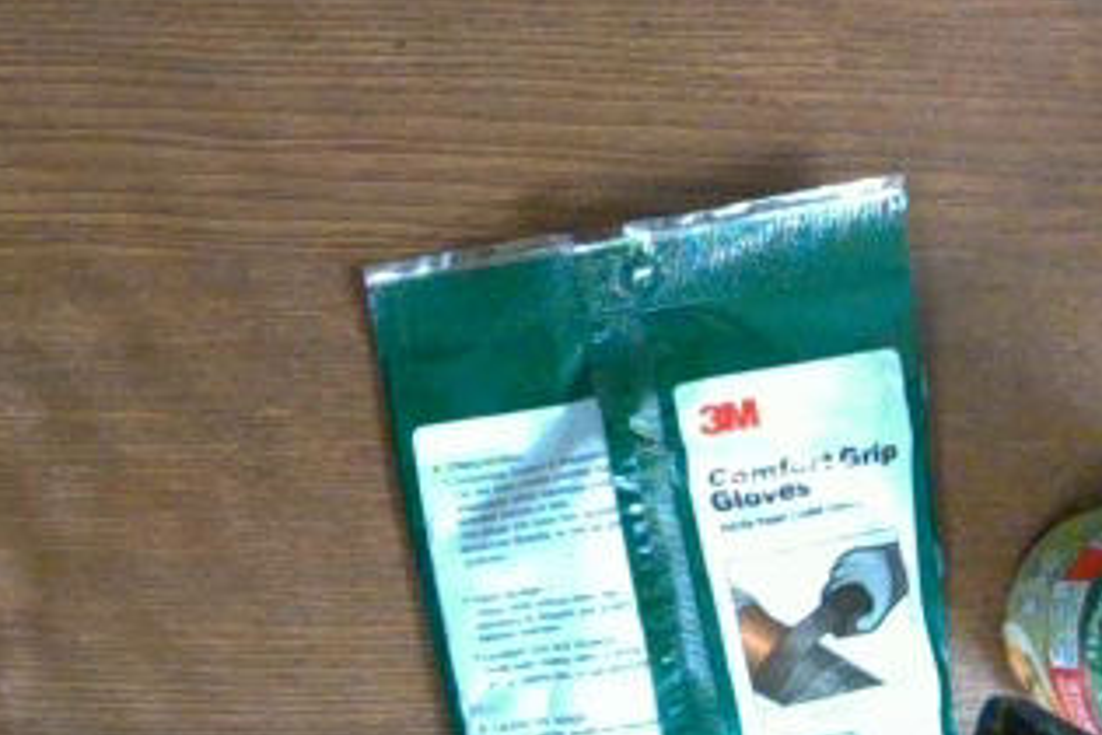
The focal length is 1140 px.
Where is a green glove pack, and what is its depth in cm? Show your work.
Pixel: (652, 379)
Edges: (440, 644), (937, 587)
Apparent size = √((937 − 440)² + (644 − 587)²) = 500 px
Physical size ≈ 13.3 cm
Distance = focal length × physical size / apparent size = 1140 × 13.3 / 500 = 30.3 cm
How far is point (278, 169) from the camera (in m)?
0.316
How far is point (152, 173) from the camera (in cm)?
31.6
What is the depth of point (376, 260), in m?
0.315
